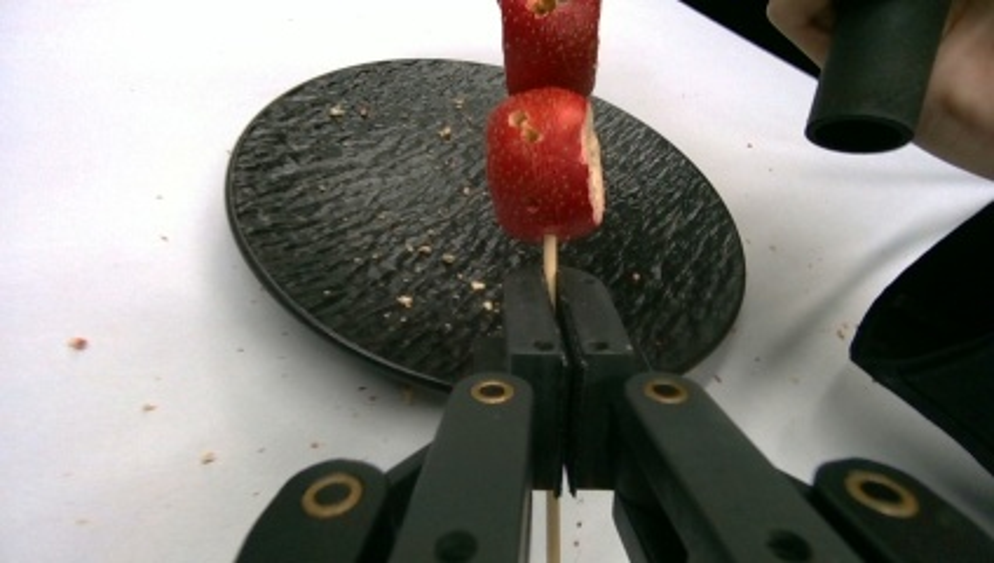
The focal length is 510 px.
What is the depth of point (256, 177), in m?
0.18
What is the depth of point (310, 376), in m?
0.16
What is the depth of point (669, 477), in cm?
5.8
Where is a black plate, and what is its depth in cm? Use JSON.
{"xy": [359, 214], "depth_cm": 19.6}
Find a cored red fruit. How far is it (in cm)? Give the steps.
Location: (542, 146)
Endpoints: (536, 89), (550, 234)
Size in the image = sqrt((550 - 536)^2 + (234 - 89)^2) = 146 px
Actual size ≈ 2.6 cm
Distance = focal length * actual size / size in the image = 510 * 2.6 / 146 = 9.1 cm
